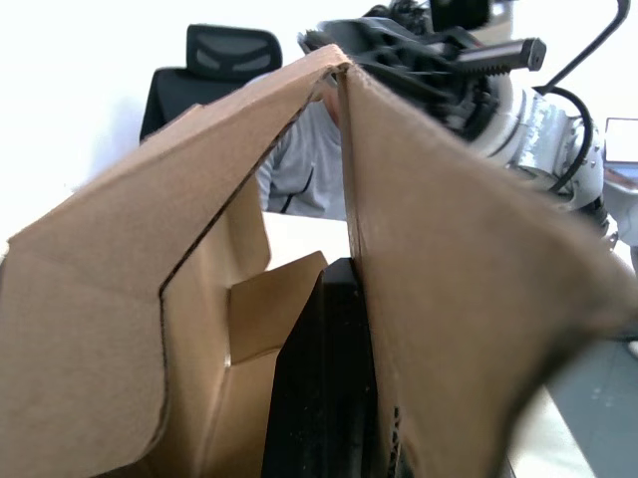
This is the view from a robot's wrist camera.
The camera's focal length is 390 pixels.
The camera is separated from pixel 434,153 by 5 centimeters.
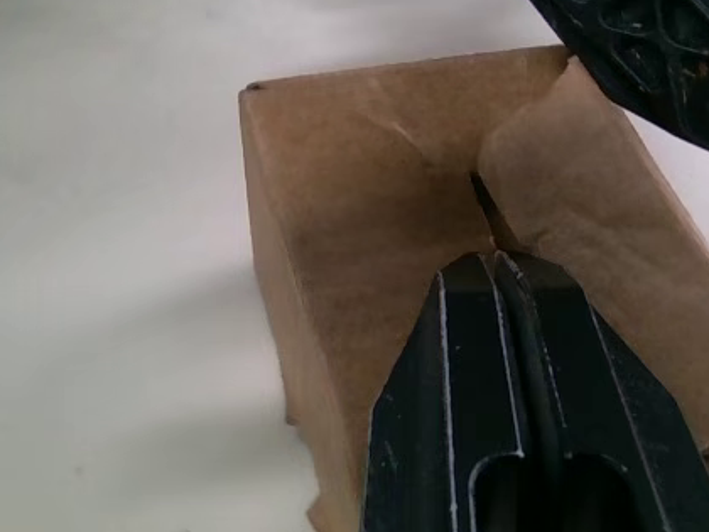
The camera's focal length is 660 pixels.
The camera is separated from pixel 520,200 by 11 centimeters.
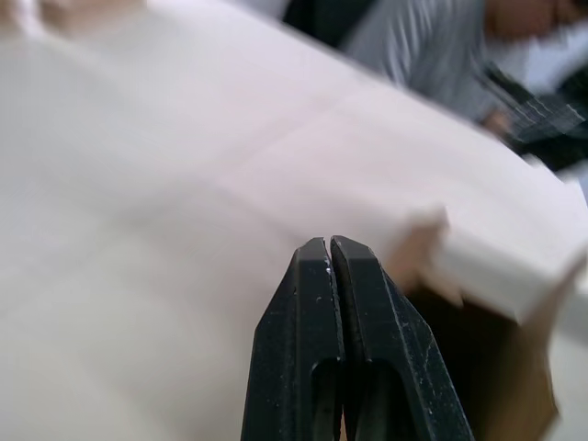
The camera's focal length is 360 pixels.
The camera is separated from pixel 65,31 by 37 centimeters.
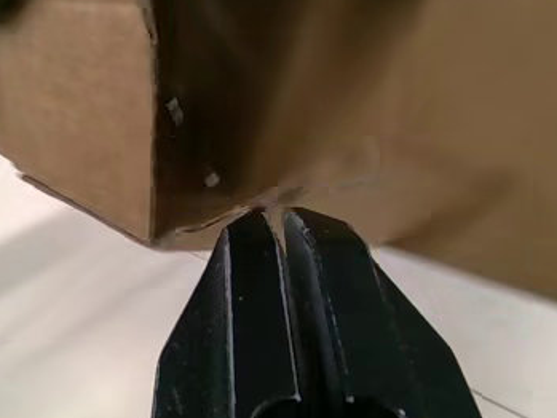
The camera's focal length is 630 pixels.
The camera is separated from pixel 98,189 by 14 centimeters.
